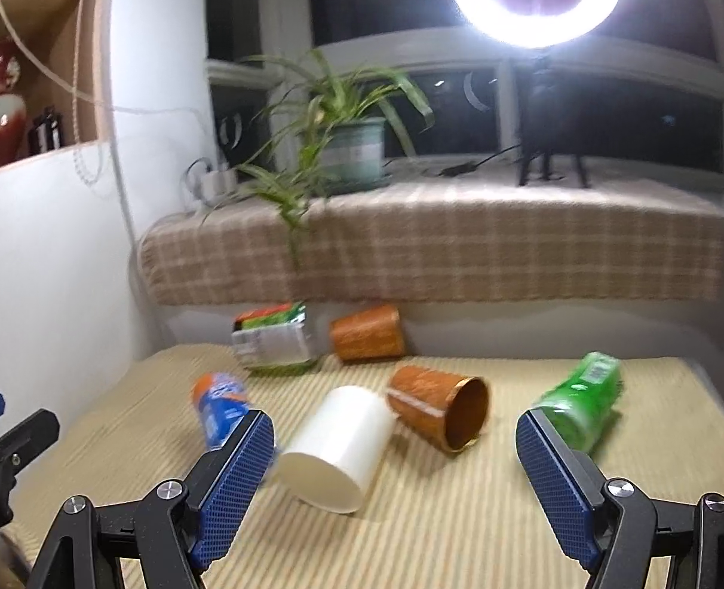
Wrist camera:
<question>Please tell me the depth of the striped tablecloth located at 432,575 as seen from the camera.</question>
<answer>Around 7.9 inches.</answer>
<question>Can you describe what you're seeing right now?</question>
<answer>I see a striped surface with several cups and containers lying on their sides, and behind it a window sill with a plaid cover, a potted plant and a bright ring light.</answer>
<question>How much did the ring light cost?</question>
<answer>Can't tell from the photo.</answer>
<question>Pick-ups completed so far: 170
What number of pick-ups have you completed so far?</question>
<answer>I have completed 170 pick-ups so far.</answer>
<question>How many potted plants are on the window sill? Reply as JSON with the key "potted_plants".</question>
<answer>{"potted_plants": 1}</answer>
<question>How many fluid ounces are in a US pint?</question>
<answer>There are 16 US fluid ounces in a US pint.</answer>
